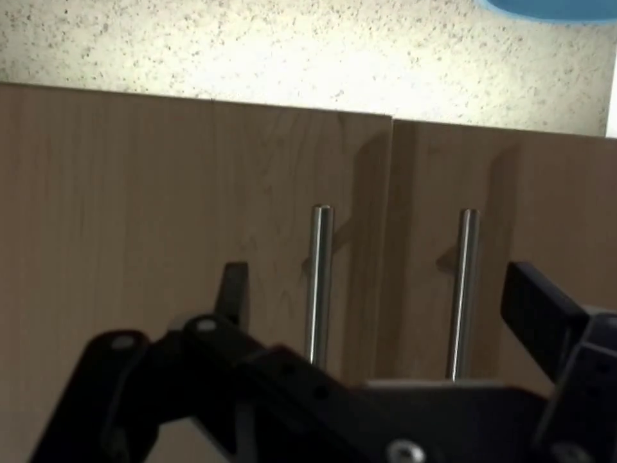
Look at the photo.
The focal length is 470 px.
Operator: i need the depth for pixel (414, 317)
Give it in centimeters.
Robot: Somewhere near 30.8 centimeters.
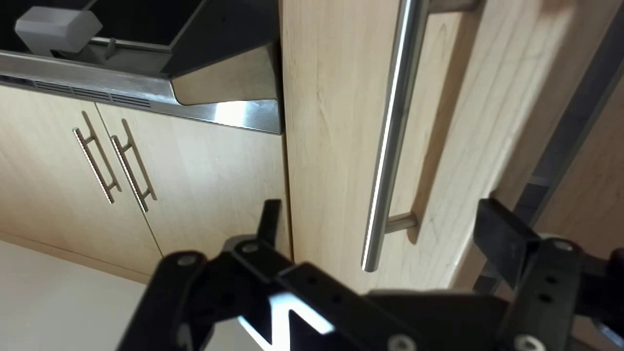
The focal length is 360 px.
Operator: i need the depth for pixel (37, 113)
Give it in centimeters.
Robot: Somewhere near 71.7 centimeters.
